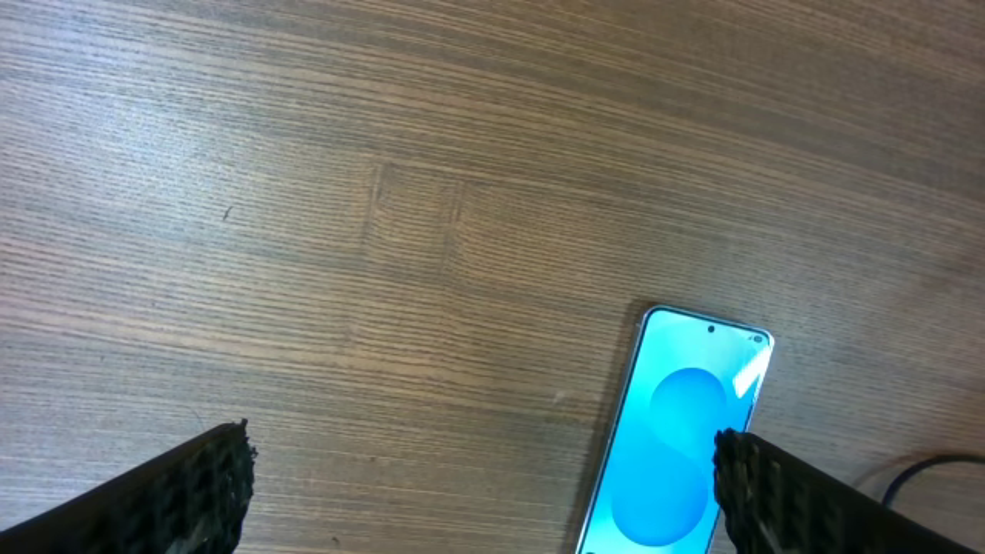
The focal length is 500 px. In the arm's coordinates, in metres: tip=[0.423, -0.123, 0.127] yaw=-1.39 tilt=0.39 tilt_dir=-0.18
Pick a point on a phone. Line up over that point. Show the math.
Phone: at (699, 360)
Spot straight below the gripper: (446, 324)
Offset right in the picture ≈ 0.125 m
Offset up in the picture ≈ -0.019 m
Picture right, in the arm's axes = (cos(yaw), sin(yaw)) = (cos(-1.39), sin(-1.39)) = (0.180, -0.984)
Picture up, in the arm's axes = (-sin(yaw), cos(yaw)) = (0.984, 0.180)
Move = offset right × picture right + offset up × picture up = 0.125 × (0.180, -0.984) + (-0.019) × (0.984, 0.180) = (0.004, -0.126) m
Target = tip + move = (0.423, -0.123) + (0.004, -0.126) = (0.427, -0.249) m
Distance to move = √(0.004² + (-0.126)²) = 0.126 m
Lined up already (within 0.02 m)? 0.126 ≥ 0.02, so no
